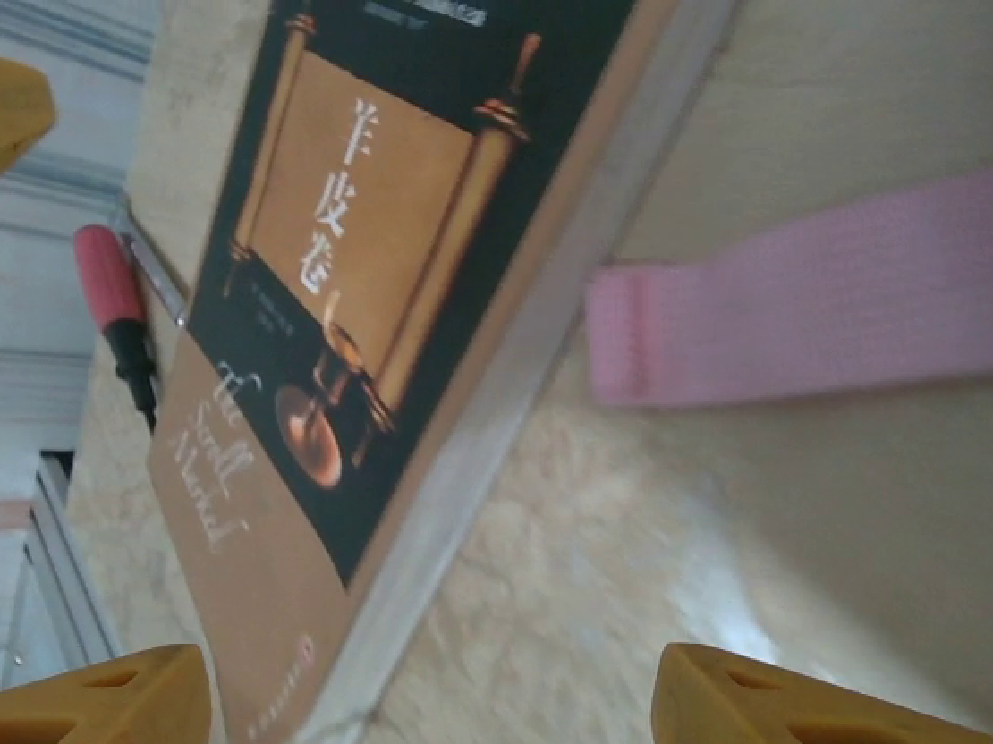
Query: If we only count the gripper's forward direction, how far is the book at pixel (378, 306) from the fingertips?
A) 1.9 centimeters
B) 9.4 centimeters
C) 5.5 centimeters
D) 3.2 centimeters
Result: B)
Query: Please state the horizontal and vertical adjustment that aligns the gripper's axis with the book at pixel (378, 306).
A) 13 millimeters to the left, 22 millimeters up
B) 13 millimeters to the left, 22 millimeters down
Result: A)
